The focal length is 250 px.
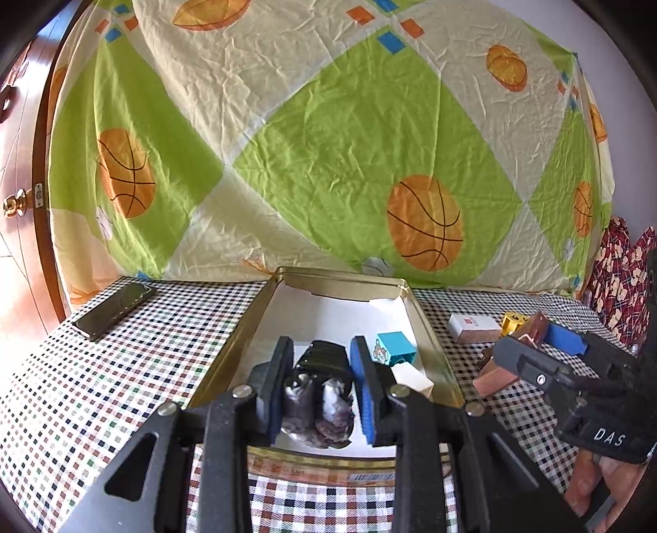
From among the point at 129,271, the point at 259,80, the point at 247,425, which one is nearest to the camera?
the point at 247,425

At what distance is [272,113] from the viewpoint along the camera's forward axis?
293mm

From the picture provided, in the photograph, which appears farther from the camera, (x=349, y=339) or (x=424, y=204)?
(x=424, y=204)

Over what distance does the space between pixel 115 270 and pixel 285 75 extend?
0.47 meters

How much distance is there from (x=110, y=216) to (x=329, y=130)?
39.8 centimetres

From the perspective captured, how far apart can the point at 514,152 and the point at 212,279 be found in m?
0.62

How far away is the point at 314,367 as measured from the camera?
0.316 feet

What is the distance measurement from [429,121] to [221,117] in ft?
1.04

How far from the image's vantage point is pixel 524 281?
0.45 m

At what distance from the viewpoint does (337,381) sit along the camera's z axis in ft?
0.30

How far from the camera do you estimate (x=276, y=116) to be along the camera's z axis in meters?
0.30

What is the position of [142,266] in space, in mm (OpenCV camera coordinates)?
(-319, -24, 365)

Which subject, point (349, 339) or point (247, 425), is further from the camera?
point (349, 339)

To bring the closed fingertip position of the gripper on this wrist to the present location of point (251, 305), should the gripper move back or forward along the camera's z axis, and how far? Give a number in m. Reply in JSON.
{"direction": "forward", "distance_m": 0.140}

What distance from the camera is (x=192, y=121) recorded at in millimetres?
295

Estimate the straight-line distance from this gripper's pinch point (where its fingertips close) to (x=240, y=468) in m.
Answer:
0.09

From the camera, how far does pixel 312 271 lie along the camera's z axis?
0.39 meters

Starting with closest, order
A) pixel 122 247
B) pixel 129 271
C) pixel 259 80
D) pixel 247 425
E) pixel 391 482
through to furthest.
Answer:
pixel 247 425
pixel 391 482
pixel 259 80
pixel 122 247
pixel 129 271

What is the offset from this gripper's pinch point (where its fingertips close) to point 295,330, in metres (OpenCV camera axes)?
(-0.032, 0.027, 0.175)

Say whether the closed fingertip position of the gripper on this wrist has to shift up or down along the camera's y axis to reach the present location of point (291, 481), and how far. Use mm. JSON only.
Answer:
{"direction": "down", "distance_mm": 110}

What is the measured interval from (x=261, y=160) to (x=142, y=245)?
0.803 ft

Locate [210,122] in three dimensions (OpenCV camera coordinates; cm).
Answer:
(-16.4, -23.4, 29.3)

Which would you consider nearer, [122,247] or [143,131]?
[143,131]

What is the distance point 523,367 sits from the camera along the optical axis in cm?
9.7

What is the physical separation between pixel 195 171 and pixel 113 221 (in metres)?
0.18

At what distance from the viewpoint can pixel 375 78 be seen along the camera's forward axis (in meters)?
0.28

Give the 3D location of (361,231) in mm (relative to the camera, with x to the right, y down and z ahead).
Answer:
(62, -75, 380)
